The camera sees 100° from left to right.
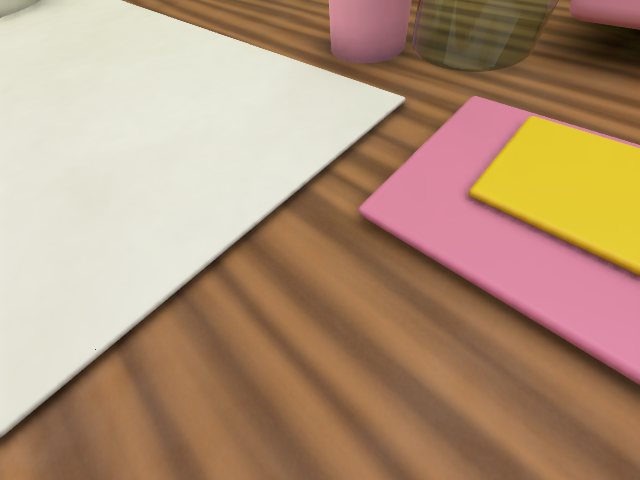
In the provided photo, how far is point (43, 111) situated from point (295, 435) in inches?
20.12

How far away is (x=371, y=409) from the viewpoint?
151 millimetres

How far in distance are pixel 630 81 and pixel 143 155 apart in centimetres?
54.2

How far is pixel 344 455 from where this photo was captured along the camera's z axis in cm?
14.1

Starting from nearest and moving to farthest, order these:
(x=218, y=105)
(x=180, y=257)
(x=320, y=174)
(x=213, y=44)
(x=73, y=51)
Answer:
1. (x=180, y=257)
2. (x=320, y=174)
3. (x=218, y=105)
4. (x=213, y=44)
5. (x=73, y=51)

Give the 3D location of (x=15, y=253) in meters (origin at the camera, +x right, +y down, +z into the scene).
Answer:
(-0.261, 0.012, 0.229)

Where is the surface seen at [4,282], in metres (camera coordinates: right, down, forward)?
(-0.252, 0.034, 0.213)

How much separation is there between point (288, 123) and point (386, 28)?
19.1 centimetres

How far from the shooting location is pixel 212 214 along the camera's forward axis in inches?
9.18

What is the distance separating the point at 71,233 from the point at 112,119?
0.183m

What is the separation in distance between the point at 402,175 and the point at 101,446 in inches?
10.69

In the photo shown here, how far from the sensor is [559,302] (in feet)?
0.520

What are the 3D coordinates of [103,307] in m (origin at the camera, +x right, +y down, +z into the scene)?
(-0.156, 0.049, 0.193)

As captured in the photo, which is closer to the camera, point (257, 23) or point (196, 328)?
point (196, 328)

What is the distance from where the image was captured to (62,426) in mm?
161

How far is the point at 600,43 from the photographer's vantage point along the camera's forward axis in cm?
34.6

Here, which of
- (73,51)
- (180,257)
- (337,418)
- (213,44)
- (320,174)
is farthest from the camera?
(73,51)

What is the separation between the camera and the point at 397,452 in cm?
14.0

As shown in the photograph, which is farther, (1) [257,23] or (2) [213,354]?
(1) [257,23]

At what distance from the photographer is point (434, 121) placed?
0.948ft

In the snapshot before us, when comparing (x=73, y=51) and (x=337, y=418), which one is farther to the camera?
(x=73, y=51)

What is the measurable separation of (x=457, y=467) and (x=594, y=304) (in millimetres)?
121

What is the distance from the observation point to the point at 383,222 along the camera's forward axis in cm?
20.4
